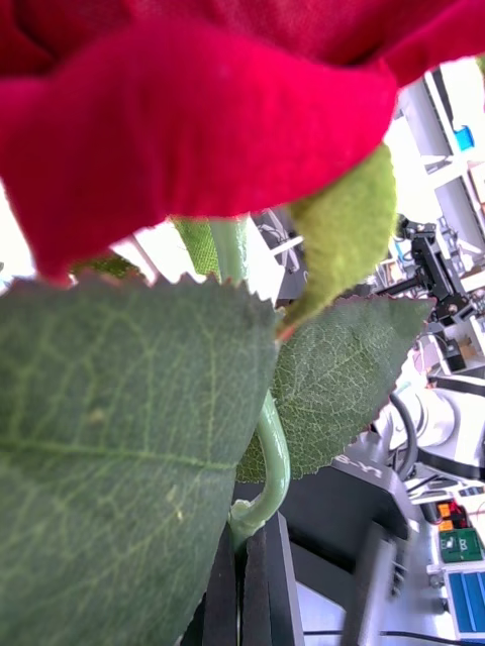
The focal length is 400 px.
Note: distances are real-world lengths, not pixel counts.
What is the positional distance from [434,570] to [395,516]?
4932 mm

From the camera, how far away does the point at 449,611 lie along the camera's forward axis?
150.80 inches

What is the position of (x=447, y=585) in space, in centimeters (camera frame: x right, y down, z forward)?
(205.0, 261.2, 388.4)

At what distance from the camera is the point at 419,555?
3955mm

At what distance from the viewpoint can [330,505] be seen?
0.184 meters

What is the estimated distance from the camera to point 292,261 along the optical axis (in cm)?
380.3

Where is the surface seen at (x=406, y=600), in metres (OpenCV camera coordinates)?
(1.376, 2.296, 3.240)

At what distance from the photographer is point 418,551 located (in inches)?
155.90

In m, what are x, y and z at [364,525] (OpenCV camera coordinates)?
(0.056, 0.092, 0.178)

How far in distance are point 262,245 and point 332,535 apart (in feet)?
2.496

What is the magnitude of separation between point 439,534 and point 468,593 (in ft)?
1.805

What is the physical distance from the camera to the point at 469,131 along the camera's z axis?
4.099 meters

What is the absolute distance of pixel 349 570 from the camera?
18.1cm

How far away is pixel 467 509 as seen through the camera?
3941 mm

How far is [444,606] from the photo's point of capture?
3.913 m
